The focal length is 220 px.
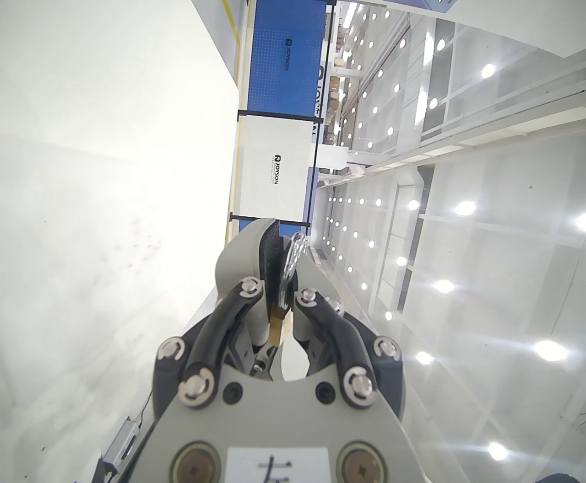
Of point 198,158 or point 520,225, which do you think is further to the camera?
point 520,225

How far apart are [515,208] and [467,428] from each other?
628.4 cm

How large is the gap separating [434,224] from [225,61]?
25.553 feet

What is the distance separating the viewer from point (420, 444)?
6.796 meters

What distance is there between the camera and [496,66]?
5037mm

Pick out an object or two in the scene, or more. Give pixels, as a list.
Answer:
- silver shackle (294, 259)

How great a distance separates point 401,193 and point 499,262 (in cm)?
429.4

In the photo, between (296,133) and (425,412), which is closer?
(296,133)

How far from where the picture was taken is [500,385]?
5091mm

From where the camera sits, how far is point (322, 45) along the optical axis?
2742 millimetres

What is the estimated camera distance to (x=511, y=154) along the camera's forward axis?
203.24 inches

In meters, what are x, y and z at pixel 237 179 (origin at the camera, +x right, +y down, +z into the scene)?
(-0.712, -0.929, 3.255)

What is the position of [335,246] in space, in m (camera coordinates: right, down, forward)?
(2.716, 0.218, 11.867)

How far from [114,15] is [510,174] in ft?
25.895

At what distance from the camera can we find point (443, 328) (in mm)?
6702

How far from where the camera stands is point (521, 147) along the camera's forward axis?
4925 mm

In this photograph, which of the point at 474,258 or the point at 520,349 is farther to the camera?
the point at 474,258

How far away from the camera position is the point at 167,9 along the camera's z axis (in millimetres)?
252
